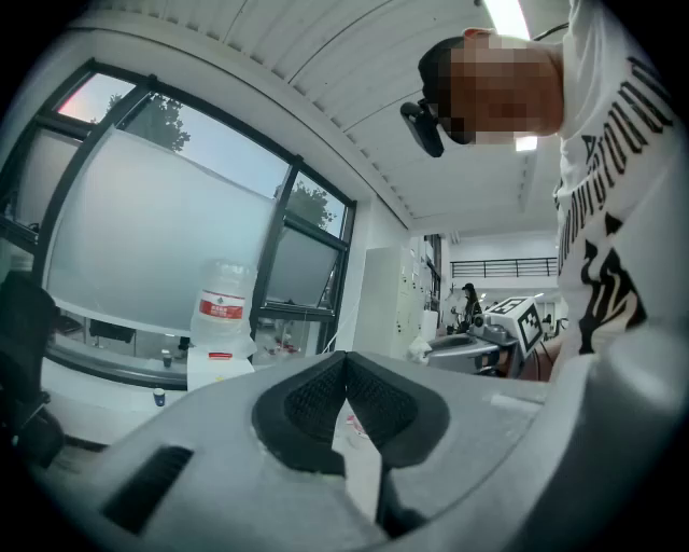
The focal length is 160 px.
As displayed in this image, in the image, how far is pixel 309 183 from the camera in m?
1.705

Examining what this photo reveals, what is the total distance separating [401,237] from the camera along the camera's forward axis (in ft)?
8.517

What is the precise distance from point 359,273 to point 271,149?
158.0 centimetres

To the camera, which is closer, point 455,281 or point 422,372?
point 422,372

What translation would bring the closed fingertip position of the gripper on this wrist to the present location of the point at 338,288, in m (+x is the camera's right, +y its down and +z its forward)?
(-0.075, 0.112, 1.760)

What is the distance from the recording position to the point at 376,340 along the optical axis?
4.681ft

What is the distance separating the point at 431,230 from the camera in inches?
102.34

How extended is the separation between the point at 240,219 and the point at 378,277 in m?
1.350

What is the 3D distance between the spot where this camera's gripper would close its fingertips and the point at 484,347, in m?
0.186

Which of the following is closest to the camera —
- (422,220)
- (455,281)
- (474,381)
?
(474,381)

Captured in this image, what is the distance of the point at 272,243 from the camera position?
1.294 meters

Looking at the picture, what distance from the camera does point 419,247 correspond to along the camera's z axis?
11.208ft

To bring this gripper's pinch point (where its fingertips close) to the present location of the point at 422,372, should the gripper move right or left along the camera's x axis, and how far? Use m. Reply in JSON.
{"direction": "right", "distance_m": 0.030}

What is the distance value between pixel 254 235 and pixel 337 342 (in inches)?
53.10

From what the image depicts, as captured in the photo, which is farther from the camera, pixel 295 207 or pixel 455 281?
pixel 455 281

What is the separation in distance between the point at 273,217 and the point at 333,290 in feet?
3.411

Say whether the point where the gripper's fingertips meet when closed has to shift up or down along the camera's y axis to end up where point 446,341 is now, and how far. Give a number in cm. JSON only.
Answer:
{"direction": "down", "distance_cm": 4.8}

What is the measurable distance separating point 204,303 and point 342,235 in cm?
170.8

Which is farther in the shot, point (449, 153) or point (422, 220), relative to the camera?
point (422, 220)

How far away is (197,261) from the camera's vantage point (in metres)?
0.926

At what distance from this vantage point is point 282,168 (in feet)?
4.689

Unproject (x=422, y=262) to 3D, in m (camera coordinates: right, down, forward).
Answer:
(1.024, -0.153, 2.006)

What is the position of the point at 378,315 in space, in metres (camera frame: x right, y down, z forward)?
(0.321, 0.389, 1.489)

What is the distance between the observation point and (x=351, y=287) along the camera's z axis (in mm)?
1790

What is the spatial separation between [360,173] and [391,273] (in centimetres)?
122.7

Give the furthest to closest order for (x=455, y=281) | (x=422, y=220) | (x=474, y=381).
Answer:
(x=455, y=281) → (x=422, y=220) → (x=474, y=381)

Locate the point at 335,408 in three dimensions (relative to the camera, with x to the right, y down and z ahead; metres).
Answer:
(-0.005, 0.081, 0.082)
